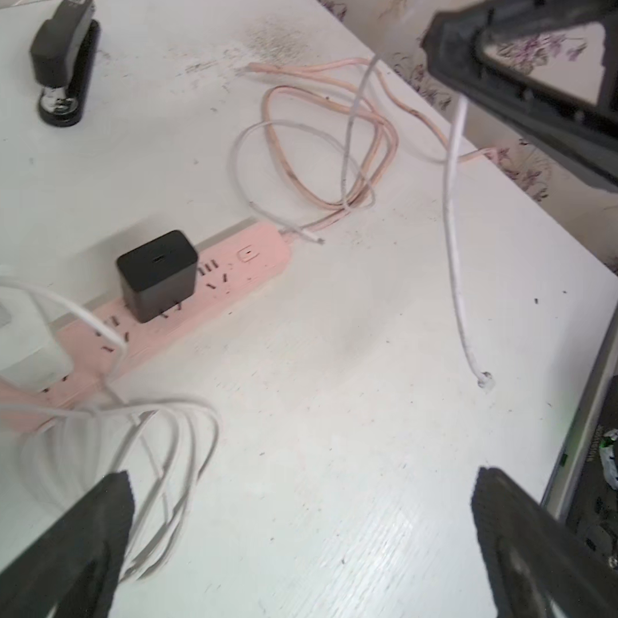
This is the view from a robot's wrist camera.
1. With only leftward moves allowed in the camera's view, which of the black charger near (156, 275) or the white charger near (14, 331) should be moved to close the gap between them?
the black charger
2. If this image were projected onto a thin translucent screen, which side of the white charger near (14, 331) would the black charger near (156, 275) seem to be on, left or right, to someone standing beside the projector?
right
